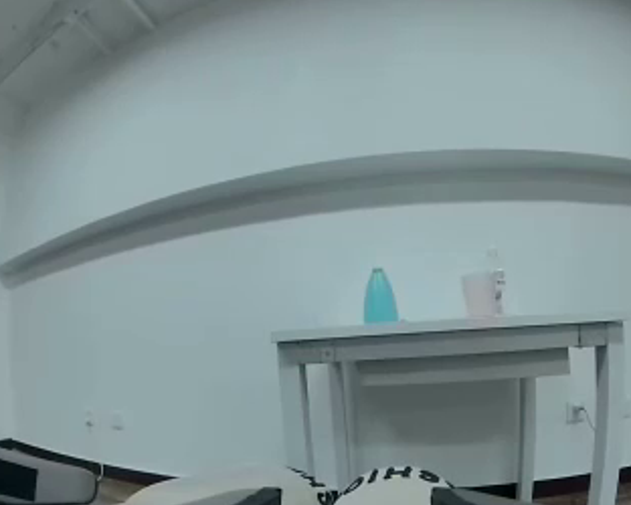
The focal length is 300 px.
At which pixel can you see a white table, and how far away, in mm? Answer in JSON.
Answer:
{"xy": [454, 334], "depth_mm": 562}

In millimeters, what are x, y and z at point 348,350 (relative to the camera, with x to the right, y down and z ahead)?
(68, 203, 611)

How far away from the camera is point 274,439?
1166 mm

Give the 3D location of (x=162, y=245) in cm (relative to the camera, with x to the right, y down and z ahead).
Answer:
(-82.2, -6.5, 163.1)

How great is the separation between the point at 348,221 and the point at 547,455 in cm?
130.8

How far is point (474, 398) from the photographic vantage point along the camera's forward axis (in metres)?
0.963

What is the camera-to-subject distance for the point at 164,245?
1.627 m

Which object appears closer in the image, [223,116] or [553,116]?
[553,116]

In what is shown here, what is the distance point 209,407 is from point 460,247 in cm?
134.2

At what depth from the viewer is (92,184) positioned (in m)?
1.786

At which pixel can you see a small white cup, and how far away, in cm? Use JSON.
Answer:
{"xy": [482, 291], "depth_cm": 60.0}

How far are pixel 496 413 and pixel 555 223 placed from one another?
840 mm

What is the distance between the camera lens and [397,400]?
1.045 m

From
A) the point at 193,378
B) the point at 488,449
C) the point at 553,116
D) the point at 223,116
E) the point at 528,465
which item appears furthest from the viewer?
the point at 223,116

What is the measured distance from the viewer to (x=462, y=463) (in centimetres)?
90.1

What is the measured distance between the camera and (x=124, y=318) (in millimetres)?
1596

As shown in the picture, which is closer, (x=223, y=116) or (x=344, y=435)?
(x=344, y=435)

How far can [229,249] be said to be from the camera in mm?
1490

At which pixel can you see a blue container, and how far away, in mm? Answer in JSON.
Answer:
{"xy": [379, 295], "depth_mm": 676}

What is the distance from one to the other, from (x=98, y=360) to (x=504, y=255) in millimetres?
2227
